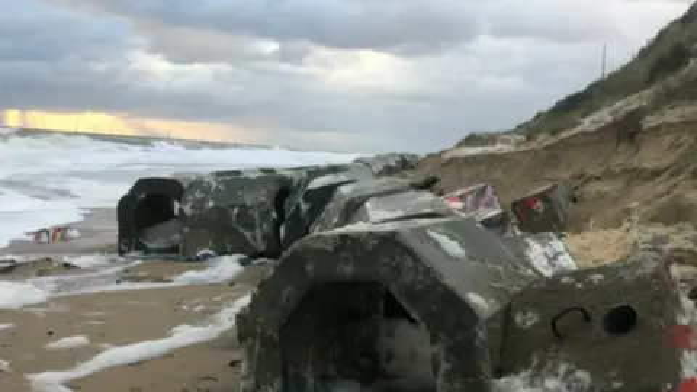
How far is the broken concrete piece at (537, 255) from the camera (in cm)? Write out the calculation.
Opposite edges: (502, 236), (577, 268)
Physical span ≈ 36.8 cm
Span in the image = √((577 - 502)² + (268 - 236)²) = 82 px
Focal length ≈ 970 px
Distance = focal length × physical span / span in the image = 970 × 36.8 / 82 = 435.3 cm
